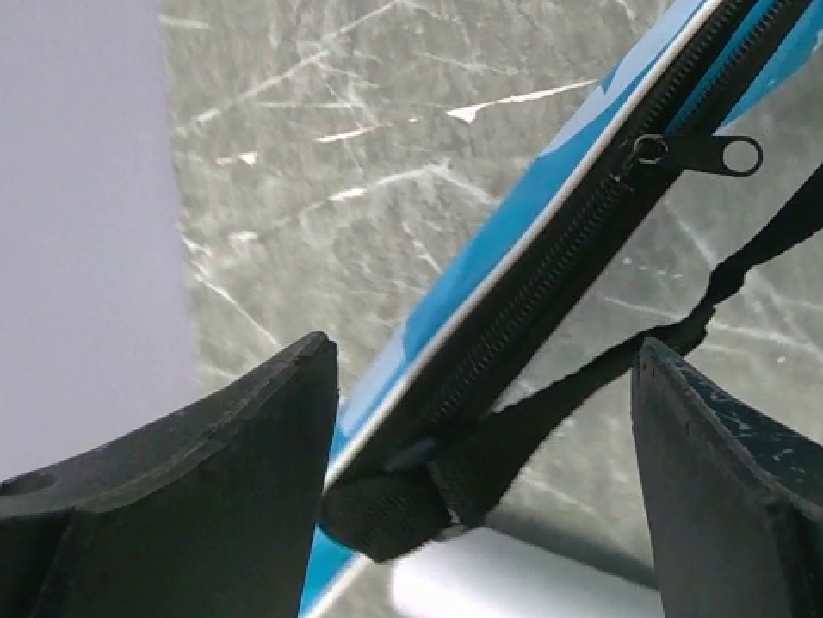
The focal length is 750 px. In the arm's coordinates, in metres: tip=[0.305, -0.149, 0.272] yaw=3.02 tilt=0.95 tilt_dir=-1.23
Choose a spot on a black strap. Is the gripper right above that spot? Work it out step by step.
Black strap: at (393, 510)
Where the gripper would land: (539, 338)
Offset right in the picture ≈ -0.029 m
Offset up in the picture ≈ -0.041 m
Picture right, in the arm's axes = (cos(yaw), sin(yaw)) = (cos(3.02), sin(3.02)) = (-0.993, 0.121)
Picture up, in the arm's axes = (-sin(yaw), cos(yaw)) = (-0.121, -0.993)
Move = offset right * picture right + offset up * picture up = -0.029 * (-0.993, 0.121) + (-0.041) * (-0.121, -0.993) = (0.034, 0.037) m
Target = tip + move = (0.305, -0.149) + (0.034, 0.037) = (0.339, -0.112) m
Length of the move = sqrt(0.034^2 + 0.037^2) = 0.050 m
Lined up (within 0.02 m)? 0.050 >= 0.02, so no
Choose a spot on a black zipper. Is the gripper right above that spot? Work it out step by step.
Black zipper: at (465, 381)
Where the gripper would land: (539, 338)
Offset right in the picture ≈ -0.015 m
Offset up in the picture ≈ -0.010 m
Picture right, in the arm's axes = (cos(yaw), sin(yaw)) = (cos(3.02), sin(3.02)) = (-0.993, 0.121)
Picture up, in the arm's axes = (-sin(yaw), cos(yaw)) = (-0.121, -0.993)
Move = offset right * picture right + offset up * picture up = -0.015 * (-0.993, 0.121) + (-0.010) * (-0.121, -0.993) = (0.016, 0.008) m
Target = tip + move = (0.305, -0.149) + (0.016, 0.008) = (0.321, -0.141) m
Length of the move = sqrt(0.016^2 + 0.008^2) = 0.018 m
Lined up (within 0.02 m)? 0.018 < 0.02, so yes
